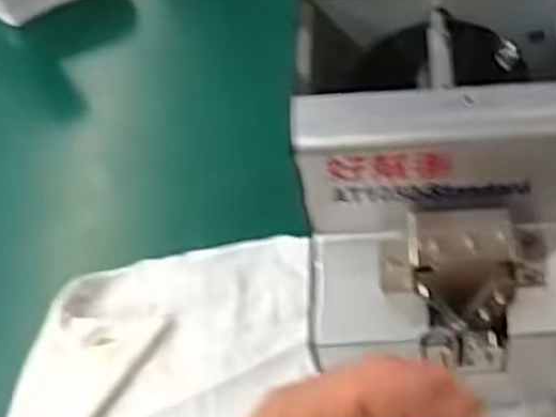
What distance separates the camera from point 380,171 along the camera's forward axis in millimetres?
347

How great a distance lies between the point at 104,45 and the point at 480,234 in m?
0.407

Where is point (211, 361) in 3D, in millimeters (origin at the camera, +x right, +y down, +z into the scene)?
(-33, 80, 443)

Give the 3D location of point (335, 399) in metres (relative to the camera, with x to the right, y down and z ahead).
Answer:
(0.015, 0.048, 0.208)

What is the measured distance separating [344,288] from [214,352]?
0.350 ft

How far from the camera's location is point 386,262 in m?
0.367

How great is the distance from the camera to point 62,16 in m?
0.652

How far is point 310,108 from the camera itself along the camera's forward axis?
13.58 inches

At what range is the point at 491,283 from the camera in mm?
346

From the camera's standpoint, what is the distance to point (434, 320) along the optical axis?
13.95 inches

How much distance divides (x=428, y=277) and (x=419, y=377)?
0.456 feet

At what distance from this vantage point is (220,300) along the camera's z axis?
1.534 ft

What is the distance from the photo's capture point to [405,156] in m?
0.341

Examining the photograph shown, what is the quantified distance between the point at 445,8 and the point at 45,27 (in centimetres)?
34.7

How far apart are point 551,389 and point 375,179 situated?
14.5cm

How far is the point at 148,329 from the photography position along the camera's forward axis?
46.0 centimetres

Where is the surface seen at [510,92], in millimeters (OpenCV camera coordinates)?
(93, -46, 332)
